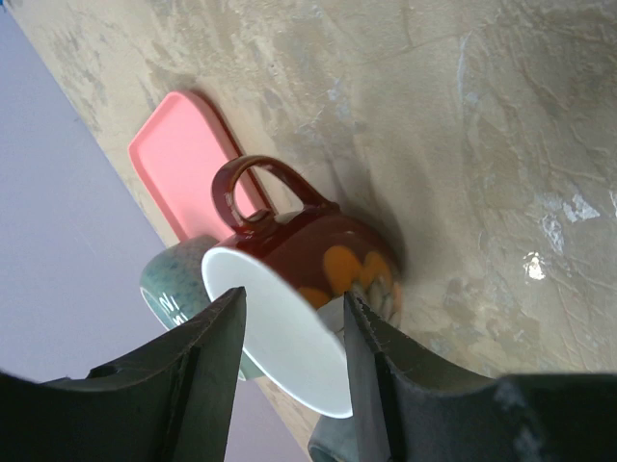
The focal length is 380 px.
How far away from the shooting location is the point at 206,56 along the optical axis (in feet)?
0.805

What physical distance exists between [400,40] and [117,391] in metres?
0.154

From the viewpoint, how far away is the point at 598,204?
133 mm

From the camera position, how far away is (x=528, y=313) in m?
0.179

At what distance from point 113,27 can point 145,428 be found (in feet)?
1.178

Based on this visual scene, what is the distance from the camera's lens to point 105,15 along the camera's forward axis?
31.2 centimetres

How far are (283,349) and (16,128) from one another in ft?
1.663

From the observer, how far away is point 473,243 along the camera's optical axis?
0.179 m

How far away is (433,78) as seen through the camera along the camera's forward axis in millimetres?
150

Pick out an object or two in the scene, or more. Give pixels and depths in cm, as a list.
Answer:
- mug (322, 252): 17.9 cm

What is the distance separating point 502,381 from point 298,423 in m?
0.666

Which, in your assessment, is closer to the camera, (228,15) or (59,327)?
(228,15)

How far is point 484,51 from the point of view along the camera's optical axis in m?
0.132

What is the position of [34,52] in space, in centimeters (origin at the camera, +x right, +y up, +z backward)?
(-38.2, 24.8, -50.7)

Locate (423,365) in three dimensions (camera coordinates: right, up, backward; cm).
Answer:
(2.2, -2.6, -7.5)

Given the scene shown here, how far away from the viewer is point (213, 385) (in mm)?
94

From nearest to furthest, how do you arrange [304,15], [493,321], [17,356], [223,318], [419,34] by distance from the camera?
[223,318] → [419,34] → [304,15] → [493,321] → [17,356]

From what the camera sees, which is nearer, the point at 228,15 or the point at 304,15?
the point at 304,15
